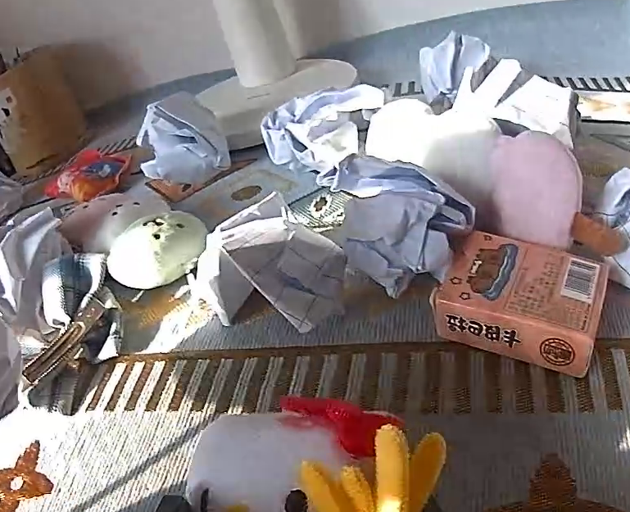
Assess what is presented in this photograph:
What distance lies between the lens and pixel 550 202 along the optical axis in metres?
0.176

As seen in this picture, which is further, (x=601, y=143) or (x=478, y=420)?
(x=601, y=143)

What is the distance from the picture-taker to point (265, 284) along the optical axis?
0.599 ft

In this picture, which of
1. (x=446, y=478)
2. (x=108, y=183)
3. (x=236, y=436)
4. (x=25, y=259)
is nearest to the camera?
(x=236, y=436)

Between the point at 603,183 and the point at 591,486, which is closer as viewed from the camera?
the point at 591,486

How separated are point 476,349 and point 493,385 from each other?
1.7 cm

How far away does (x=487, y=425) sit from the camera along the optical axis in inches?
5.65

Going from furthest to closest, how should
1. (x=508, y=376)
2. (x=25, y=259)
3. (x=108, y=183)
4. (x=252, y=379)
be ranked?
(x=108, y=183) > (x=25, y=259) > (x=252, y=379) > (x=508, y=376)

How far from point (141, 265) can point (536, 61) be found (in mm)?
342

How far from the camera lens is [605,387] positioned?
14.3 cm

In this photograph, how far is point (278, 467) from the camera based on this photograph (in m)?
0.102

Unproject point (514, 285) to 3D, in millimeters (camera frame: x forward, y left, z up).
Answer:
(161, -67, -7)

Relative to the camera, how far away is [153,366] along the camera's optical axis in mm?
199

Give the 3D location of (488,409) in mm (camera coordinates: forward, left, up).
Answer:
(148, -56, -46)

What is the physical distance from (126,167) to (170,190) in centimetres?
5.2

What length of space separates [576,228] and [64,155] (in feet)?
1.517

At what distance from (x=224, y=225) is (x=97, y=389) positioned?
0.289 feet

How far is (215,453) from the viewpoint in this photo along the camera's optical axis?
0.355 feet

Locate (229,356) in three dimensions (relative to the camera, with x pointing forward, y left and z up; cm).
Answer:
(19.3, 3.3, -3.9)

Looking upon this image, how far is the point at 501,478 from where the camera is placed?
0.129 m

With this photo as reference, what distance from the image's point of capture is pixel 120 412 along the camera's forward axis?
0.600ft

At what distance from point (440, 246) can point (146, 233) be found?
0.433ft

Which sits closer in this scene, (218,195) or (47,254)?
(47,254)
